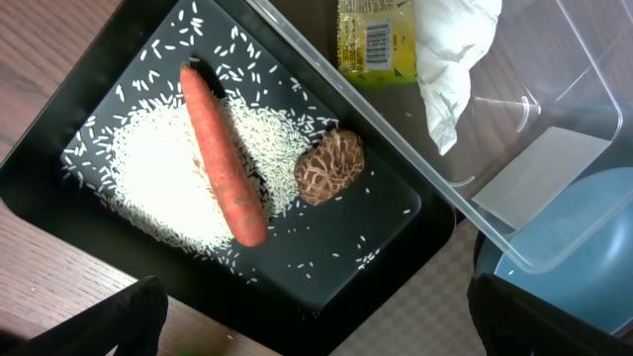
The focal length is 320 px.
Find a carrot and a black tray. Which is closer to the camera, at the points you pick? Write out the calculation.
Carrot: at (238, 201), depth: about 22.8 cm
Black tray: at (298, 312), depth: about 30.8 cm
Compare the depths: 22.8 < 30.8
Closer: carrot
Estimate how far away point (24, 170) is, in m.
0.20
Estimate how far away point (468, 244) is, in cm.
31.4
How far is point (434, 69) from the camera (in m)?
0.23
